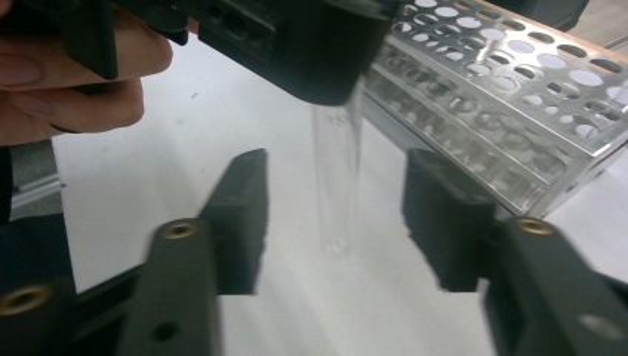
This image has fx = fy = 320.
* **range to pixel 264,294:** 7.6 inches
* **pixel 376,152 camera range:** 10.5 inches
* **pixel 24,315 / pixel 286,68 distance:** 2.6 inches
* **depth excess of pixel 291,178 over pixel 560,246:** 7.4 inches
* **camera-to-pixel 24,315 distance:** 2.1 inches
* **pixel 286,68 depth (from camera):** 2.8 inches
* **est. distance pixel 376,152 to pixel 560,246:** 8.1 inches
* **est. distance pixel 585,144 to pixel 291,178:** 7.1 inches
